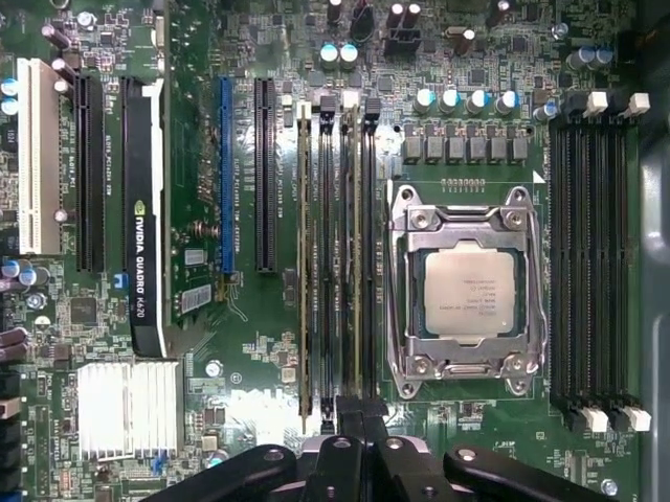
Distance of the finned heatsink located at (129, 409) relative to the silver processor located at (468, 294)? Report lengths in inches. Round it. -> About 6 inches, straight-line.
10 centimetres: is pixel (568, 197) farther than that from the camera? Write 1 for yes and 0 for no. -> 1
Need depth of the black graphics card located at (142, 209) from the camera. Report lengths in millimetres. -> I'd estimate 128 millimetres.
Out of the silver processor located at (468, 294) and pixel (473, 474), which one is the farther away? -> The silver processor located at (468, 294) lies farther out.
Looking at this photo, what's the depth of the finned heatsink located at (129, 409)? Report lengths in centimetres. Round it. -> 19 centimetres or so.
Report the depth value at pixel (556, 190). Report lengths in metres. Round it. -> 0.20 metres, roughly.
